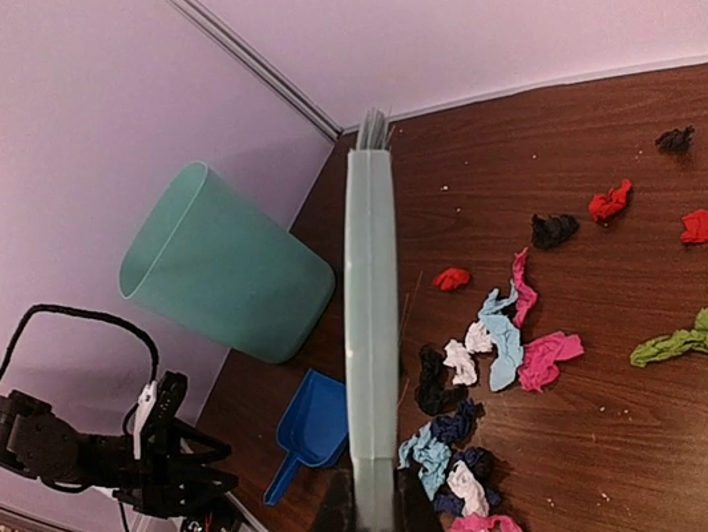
Question: What is the distance between the camera and the surface at <371, 164> in centimetres? A rough figure will do.
Answer: 11 centimetres.

Question: Can you tell me whether the surface at <48, 428> or the surface at <377, 47> is closer to the camera?
Answer: The surface at <48, 428>.

Question: How far away from the viewer does the surface at <222, 438> sit in centimetres? A rough figure will do.
Answer: 69 centimetres.

Question: How far does the camera sit from the surface at <85, 11> in centimetres? A rough figure will do.
Answer: 64 centimetres.

Question: What's nearer the camera in this picture, the surface at <128, 148> or the surface at <249, 59>?
Answer: The surface at <128, 148>.

Question: Find the distance between the surface at <48, 428> and the surface at <85, 11>. In centimetres, please. A rough figure will do.
Answer: 72 centimetres.

